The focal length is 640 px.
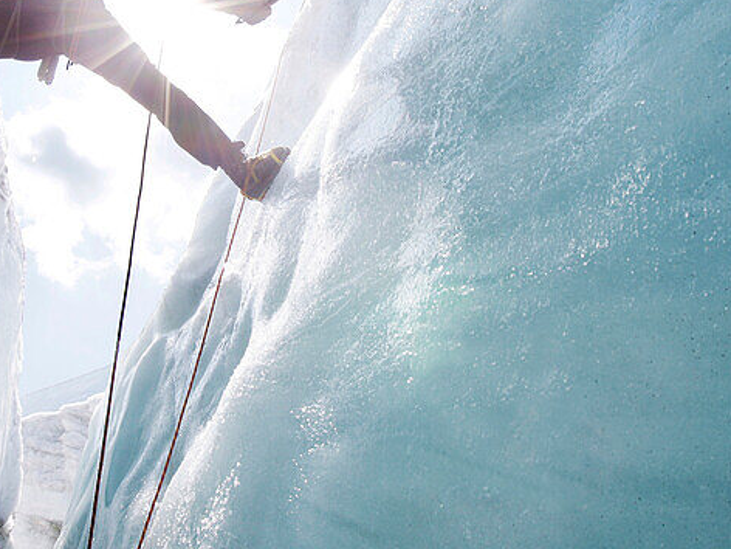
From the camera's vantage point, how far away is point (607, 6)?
1343 millimetres

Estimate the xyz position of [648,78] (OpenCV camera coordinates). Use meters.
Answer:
(0.54, -0.38, 1.22)

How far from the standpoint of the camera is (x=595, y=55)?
1343 mm

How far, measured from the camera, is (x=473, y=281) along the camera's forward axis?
4.65ft

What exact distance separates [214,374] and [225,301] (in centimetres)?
40

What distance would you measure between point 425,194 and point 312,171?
2.71 ft

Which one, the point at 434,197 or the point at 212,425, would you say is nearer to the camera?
the point at 434,197

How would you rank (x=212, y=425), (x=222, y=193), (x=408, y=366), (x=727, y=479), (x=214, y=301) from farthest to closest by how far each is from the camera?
(x=222, y=193) > (x=214, y=301) > (x=212, y=425) > (x=408, y=366) > (x=727, y=479)

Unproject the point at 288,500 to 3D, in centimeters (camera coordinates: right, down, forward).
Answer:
(-20, 53, 165)

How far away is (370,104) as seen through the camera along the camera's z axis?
76.6 inches

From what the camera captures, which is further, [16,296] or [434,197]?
[16,296]

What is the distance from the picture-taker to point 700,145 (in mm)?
1126

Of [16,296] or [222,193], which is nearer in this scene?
[222,193]

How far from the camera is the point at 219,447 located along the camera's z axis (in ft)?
6.51

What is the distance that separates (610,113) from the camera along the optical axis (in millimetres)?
1270

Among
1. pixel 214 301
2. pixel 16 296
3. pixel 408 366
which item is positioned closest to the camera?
pixel 408 366

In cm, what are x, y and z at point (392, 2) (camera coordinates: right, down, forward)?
(10, -102, 227)

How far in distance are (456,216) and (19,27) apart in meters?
1.77

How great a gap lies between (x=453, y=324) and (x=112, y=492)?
302cm

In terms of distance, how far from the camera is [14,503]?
9.95 meters

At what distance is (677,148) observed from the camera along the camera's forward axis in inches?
45.2

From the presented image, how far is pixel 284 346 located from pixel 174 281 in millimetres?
2724

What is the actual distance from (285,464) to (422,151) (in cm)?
87
